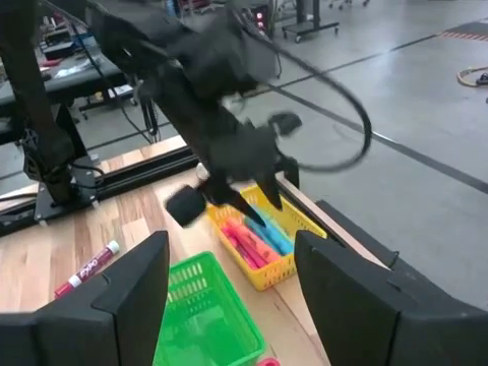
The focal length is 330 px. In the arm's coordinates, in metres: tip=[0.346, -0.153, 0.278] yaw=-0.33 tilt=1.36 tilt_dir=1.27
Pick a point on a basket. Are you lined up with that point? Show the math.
Basket: pixel (272, 266)
Spot straight below the gripper: below the picture
Offset right in the picture ≈ 0.045 m
Offset up in the picture ≈ 0.200 m
Picture right, in the arm's axes = (cos(yaw), sin(yaw)) = (cos(-0.33), sin(-0.33)) = (0.946, -0.324)
Picture up, in the arm's axes = (-sin(yaw), cos(yaw)) = (0.324, 0.946)
Move = offset right × picture right + offset up × picture up = 0.045 × (0.946, -0.324) + 0.200 × (0.324, 0.946) = (0.107, 0.175) m
New position = tip + move = (0.346, -0.153) + (0.107, 0.175) = (0.453, 0.022) m
Length of the move = √(0.107² + 0.175²) = 0.205 m
Lined up (within 0.02 m)? 0.205 ≥ 0.02, so no
